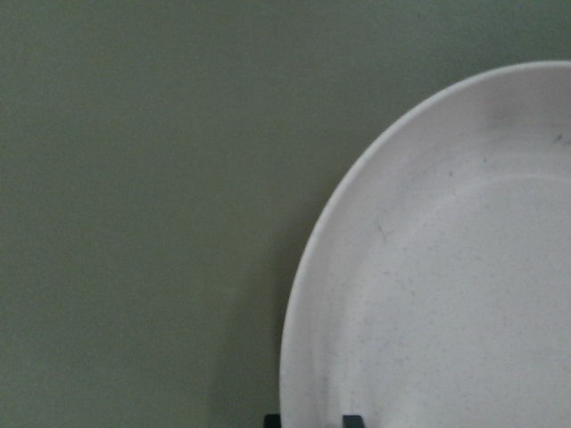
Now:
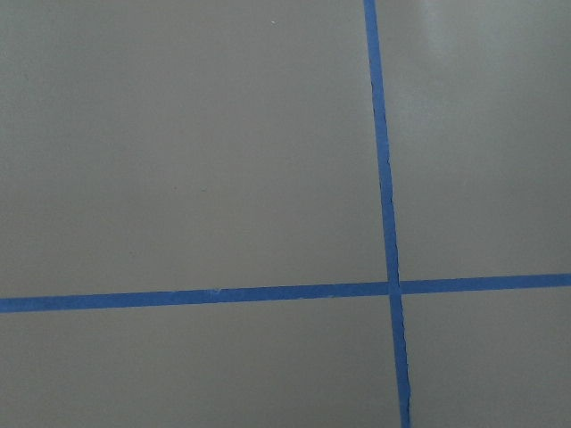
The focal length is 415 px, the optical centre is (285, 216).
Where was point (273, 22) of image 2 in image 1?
out of view
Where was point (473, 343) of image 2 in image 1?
out of view
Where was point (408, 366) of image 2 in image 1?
out of view
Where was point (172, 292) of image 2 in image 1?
out of view
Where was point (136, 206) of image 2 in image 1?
out of view
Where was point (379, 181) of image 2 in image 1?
out of view
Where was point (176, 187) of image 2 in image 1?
out of view
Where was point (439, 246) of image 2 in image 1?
out of view
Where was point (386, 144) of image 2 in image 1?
out of view
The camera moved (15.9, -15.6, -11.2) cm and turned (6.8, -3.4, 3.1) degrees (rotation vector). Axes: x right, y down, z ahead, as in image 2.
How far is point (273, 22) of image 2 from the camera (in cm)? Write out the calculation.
Same point in image 1: out of view, so can't triangulate
Depth by eye ≈ 34.7 cm
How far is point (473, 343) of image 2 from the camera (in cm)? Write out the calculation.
Same point in image 1: out of view, so can't triangulate
Depth by eye ≈ 31.5 cm
